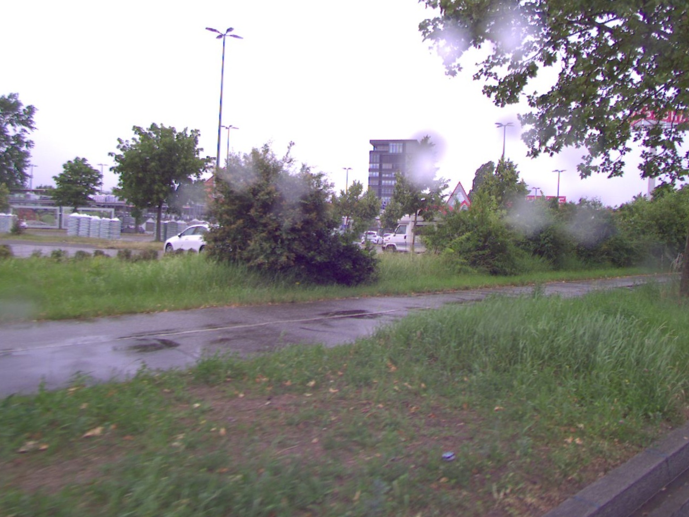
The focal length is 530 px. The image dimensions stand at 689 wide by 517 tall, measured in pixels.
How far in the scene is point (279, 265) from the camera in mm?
12546

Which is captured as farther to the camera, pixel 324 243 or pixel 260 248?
pixel 324 243

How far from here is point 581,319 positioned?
5624 mm

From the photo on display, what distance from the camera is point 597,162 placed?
1353 centimetres

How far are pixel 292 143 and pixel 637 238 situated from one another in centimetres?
1843

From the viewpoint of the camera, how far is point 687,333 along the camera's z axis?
6511 mm

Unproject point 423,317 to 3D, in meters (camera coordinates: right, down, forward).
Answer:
(1.07, 0.78, 7.30)

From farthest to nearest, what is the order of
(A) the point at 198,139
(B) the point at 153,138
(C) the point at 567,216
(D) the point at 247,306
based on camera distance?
(A) the point at 198,139 → (B) the point at 153,138 → (C) the point at 567,216 → (D) the point at 247,306

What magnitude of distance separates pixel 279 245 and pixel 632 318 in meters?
8.38

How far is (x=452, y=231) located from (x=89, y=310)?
45.2ft

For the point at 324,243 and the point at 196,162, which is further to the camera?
the point at 196,162

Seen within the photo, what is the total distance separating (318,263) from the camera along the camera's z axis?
44.2 ft

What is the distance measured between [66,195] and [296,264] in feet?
159

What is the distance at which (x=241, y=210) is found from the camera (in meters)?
13.2

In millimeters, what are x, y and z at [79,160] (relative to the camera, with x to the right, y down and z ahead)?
(-27526, -9789, 54674)

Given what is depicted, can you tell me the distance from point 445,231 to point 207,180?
9660 millimetres

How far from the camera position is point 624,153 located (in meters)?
13.1

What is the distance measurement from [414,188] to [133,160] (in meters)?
16.4

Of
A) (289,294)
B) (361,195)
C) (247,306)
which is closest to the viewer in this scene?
(247,306)

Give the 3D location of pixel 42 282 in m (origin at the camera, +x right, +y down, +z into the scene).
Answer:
(-6.07, 0.46, 10.67)

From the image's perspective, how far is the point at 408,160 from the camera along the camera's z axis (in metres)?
28.1

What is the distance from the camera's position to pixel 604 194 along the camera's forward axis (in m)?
23.8

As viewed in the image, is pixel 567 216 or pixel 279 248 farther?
pixel 567 216
